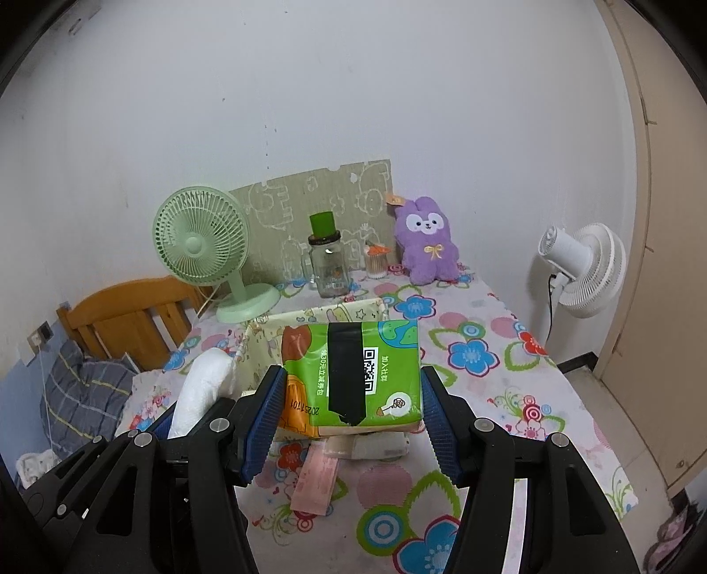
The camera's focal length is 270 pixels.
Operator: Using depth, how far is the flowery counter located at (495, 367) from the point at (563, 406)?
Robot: 0.121 metres
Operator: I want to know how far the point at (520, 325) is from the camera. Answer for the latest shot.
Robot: 0.411 metres
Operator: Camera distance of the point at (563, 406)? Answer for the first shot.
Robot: 0.252 metres
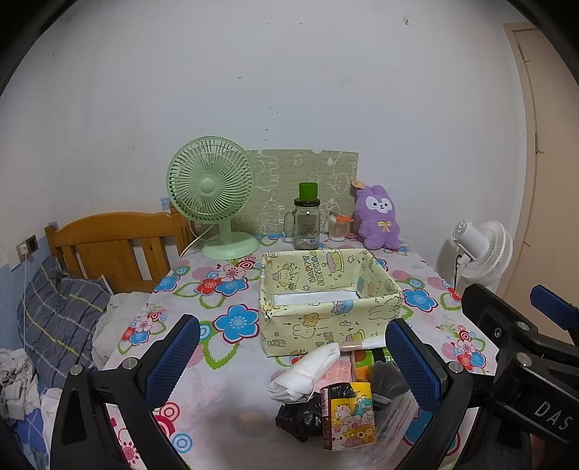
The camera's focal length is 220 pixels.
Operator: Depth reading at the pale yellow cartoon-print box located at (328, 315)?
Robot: 0.266 metres
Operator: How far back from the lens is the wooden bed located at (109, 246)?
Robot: 0.686 metres
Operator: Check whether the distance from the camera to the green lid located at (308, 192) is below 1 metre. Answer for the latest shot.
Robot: yes
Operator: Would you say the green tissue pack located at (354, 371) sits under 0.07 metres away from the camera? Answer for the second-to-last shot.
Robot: no
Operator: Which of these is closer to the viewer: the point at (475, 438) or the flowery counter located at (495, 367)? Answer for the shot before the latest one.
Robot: the point at (475, 438)
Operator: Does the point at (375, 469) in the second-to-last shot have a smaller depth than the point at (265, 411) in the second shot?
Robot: no
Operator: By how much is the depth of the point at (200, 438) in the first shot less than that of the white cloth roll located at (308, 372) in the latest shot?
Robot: 0.144 metres
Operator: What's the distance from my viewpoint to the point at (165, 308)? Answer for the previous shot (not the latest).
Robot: 0.729 metres
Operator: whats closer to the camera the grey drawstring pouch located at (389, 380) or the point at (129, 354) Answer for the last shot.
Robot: the grey drawstring pouch located at (389, 380)
